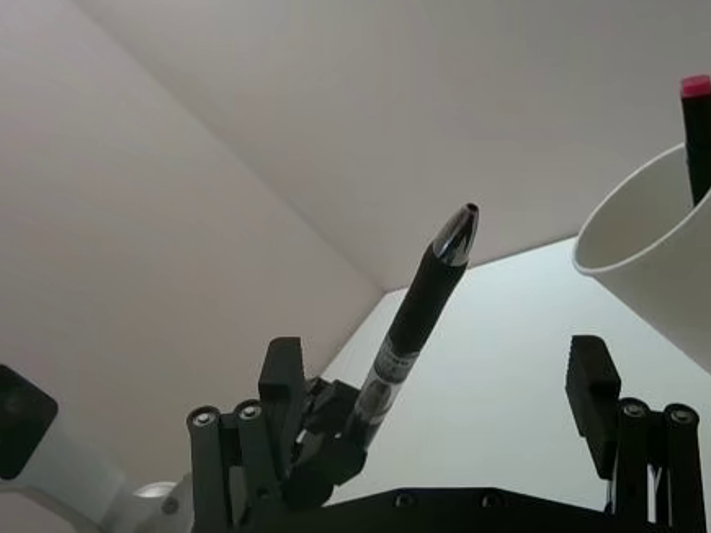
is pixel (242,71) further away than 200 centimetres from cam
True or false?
False
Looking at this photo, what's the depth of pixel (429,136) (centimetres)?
68.1 centimetres
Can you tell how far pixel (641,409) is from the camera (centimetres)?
14.9 centimetres
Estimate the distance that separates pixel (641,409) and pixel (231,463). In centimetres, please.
9.5 centimetres
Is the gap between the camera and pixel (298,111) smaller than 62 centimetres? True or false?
False
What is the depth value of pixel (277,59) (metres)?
0.746 metres
